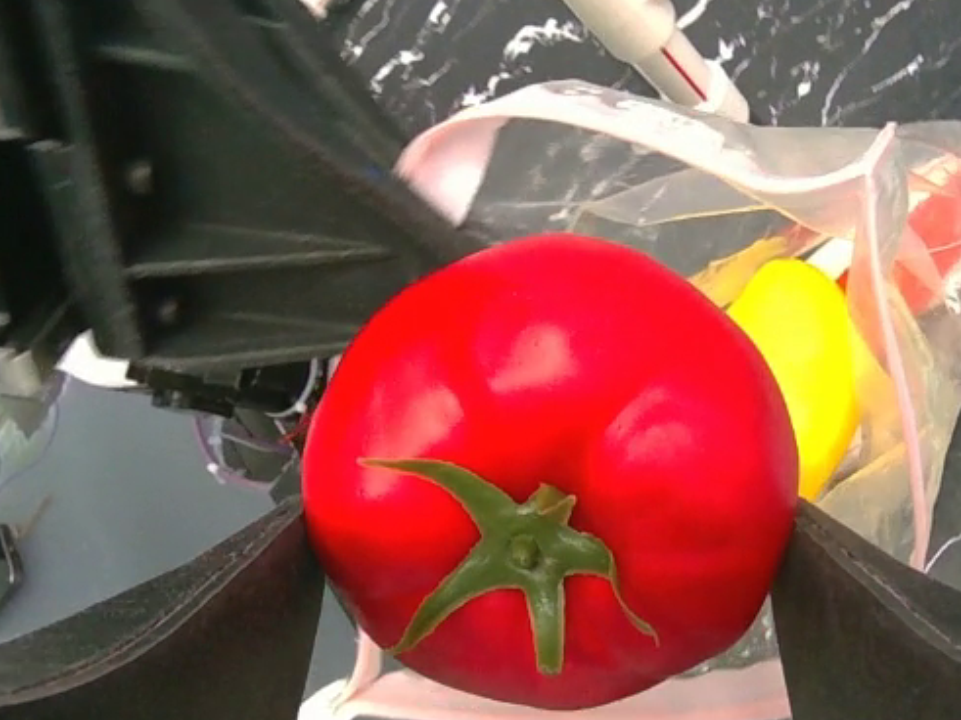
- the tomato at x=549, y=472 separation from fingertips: 1.3 inches.
